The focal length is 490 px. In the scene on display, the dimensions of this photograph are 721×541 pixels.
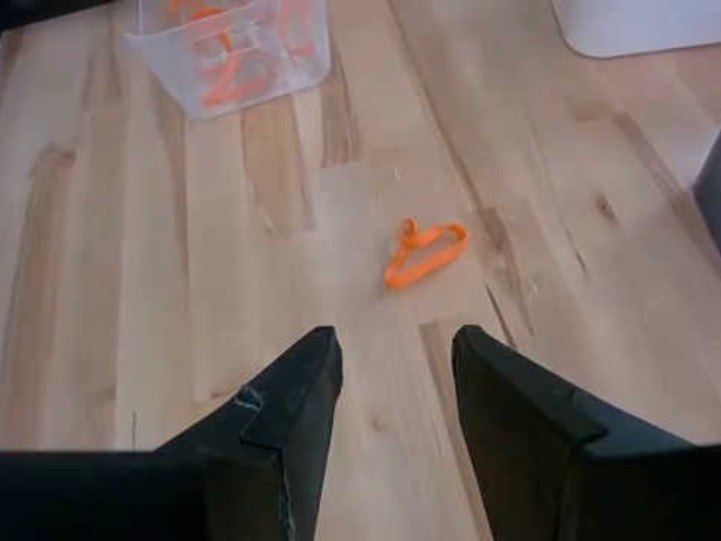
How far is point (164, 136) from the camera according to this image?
0.378 m

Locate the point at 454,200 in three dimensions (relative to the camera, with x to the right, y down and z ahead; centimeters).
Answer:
(6.0, -4.4, 31.1)

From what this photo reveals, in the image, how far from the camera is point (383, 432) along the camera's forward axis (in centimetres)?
25.0

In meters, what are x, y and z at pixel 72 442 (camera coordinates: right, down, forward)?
(-0.160, 0.096, 0.270)

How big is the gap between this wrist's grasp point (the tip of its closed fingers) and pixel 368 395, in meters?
0.158

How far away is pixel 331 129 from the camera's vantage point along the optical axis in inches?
14.00

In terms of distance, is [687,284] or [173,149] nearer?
[687,284]

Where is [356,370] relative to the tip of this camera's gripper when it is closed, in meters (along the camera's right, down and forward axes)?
(-0.012, 0.037, 0.158)

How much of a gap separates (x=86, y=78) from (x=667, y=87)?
1.528 feet

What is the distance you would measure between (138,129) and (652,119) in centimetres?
37.4

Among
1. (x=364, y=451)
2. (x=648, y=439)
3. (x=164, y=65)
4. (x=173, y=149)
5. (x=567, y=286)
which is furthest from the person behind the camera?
(x=173, y=149)

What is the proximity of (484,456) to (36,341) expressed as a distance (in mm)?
312

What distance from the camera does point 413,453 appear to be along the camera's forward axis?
243 millimetres

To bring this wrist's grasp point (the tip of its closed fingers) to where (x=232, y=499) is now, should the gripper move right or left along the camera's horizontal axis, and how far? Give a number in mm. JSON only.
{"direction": "left", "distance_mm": 20}

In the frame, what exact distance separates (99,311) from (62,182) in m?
0.128

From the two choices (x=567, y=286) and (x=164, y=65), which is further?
(x=164, y=65)

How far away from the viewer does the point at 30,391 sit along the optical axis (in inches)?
11.32

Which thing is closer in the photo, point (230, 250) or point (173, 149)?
point (230, 250)

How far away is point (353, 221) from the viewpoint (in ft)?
1.030

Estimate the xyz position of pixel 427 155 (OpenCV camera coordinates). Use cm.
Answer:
(4.5, -7.8, 33.1)

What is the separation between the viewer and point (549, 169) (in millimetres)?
312

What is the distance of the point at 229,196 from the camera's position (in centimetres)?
33.9

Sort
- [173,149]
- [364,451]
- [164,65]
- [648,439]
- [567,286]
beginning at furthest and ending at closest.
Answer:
[173,149]
[164,65]
[567,286]
[364,451]
[648,439]

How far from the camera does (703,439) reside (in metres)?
0.228

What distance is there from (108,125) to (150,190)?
0.293 ft

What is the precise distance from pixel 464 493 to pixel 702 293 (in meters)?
0.165

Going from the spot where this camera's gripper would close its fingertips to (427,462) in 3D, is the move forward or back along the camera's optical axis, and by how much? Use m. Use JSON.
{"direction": "forward", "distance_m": 0.131}
